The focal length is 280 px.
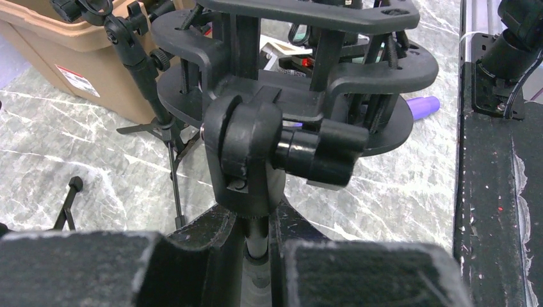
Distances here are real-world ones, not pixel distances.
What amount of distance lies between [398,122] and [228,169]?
7.3 cm

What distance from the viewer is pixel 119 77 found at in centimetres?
31.5

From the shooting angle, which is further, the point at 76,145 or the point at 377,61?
the point at 76,145

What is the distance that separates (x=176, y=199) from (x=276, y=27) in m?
0.386

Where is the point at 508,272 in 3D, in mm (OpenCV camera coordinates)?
(260, 129, 299)

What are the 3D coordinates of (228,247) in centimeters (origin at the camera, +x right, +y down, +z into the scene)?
(-1.1, 2.5, 7.4)

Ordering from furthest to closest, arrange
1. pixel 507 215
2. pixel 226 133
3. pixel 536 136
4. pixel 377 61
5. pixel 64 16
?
pixel 536 136 > pixel 507 215 > pixel 64 16 > pixel 377 61 > pixel 226 133

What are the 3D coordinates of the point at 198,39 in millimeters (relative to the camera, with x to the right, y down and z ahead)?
(-23, -37, 88)

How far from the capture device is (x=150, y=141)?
1.298 feet

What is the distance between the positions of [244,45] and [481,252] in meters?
0.363

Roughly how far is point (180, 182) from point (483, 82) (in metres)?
0.490

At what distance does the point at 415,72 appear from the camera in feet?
0.276

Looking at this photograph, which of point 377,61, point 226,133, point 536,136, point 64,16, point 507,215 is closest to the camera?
point 226,133

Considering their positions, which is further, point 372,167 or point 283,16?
point 372,167

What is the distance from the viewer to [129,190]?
355mm

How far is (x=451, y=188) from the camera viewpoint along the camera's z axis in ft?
1.159

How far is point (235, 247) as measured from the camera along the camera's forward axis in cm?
8.7

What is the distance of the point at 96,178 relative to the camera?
1.194ft

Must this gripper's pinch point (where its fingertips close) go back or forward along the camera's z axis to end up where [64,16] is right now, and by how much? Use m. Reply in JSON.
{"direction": "forward", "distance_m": 0.053}

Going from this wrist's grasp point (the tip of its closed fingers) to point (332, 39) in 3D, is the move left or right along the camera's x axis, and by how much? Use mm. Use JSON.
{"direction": "right", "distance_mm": 25}

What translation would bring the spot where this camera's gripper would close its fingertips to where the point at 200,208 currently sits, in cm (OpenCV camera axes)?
(-8.0, 4.9, 19.2)

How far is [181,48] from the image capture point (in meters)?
0.083

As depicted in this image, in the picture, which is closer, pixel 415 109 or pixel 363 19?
pixel 363 19

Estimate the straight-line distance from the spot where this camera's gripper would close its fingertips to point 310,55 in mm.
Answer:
208

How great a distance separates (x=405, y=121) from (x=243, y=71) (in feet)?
0.211

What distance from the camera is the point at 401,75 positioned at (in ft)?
0.266

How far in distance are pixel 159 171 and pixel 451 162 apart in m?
0.395
